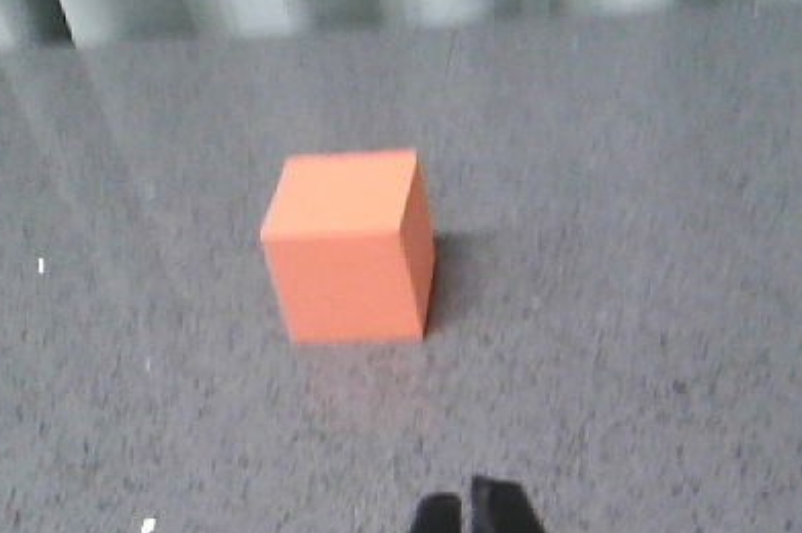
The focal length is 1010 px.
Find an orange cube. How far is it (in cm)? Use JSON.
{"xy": [345, 230], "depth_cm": 41.2}
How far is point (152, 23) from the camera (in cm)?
74.2
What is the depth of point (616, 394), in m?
0.41
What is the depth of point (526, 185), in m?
0.53
